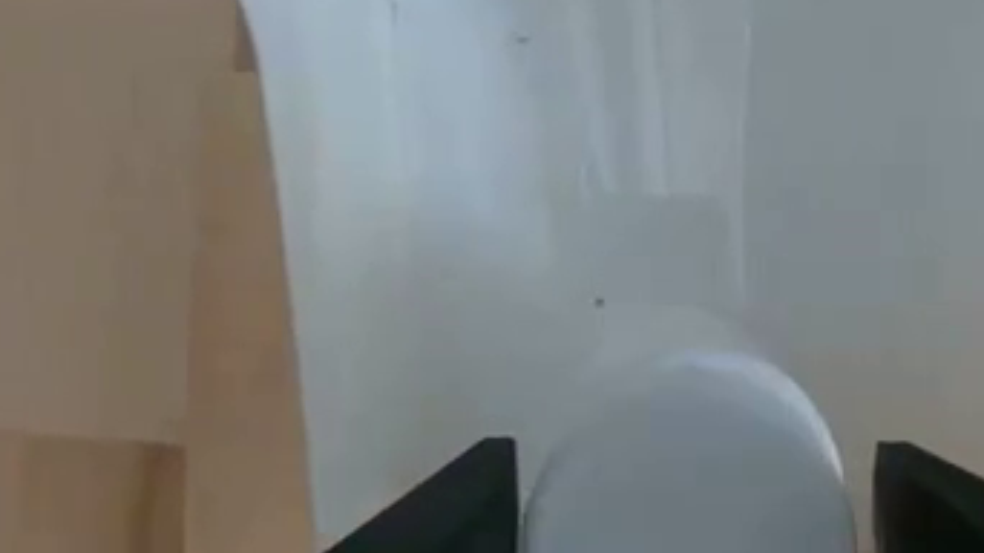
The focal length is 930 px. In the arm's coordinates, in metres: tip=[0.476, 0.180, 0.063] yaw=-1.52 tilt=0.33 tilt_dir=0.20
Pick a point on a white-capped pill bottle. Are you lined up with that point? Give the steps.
White-capped pill bottle: pixel (689, 534)
Going straight down, the gripper lands at: (708, 475)
Gap right in the image: about -0.003 m
Gap up in the image: about -0.002 m
Image right, in the arm's axes = (cos(yaw), sin(yaw)) = (cos(-1.52), sin(-1.52)) = (0.051, -0.999)
Image up, in the arm's axes = (-sin(yaw), cos(yaw)) = (0.999, 0.051)
Move = gap right * image right + gap up * image up = -0.003 * (0.051, -0.999) + (-0.002) * (0.999, 0.051) = (-0.002, 0.003) m
New position = tip + move = (0.476, 0.180) + (-0.002, 0.003) = (0.474, 0.183) m
Length of the move = sqrt((-0.002)^2 + 0.003^2) = 0.004 m
Lined up (within 0.02 m)? 0.004 < 0.02, so yes
